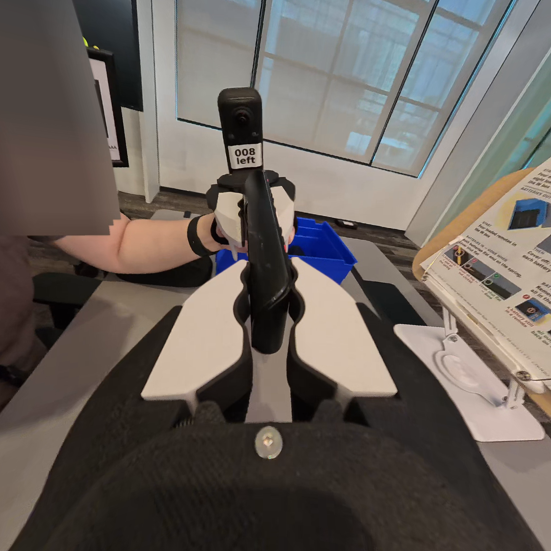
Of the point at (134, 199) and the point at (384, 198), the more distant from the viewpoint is the point at (384, 198).
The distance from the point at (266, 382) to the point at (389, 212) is 352 centimeters.
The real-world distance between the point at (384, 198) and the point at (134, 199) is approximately 300 centimeters.
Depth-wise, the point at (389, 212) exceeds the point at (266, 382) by 297 centimeters.
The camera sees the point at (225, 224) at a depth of 21 centimeters.
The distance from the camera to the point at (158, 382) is 7 centimeters.
